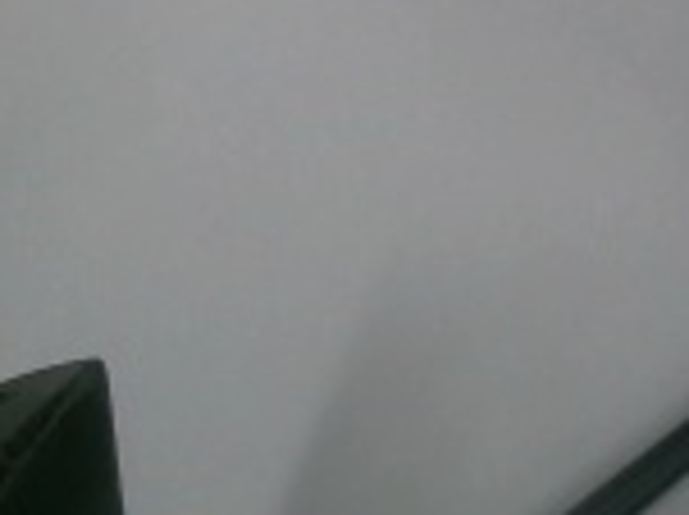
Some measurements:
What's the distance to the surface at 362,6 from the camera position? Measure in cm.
18.4 cm
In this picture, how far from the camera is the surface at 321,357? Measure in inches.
6.4 in
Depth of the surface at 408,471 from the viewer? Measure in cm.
15.7 cm
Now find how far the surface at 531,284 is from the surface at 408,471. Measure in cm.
3.8 cm
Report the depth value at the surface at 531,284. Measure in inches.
6.5 in
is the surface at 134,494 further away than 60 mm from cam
yes
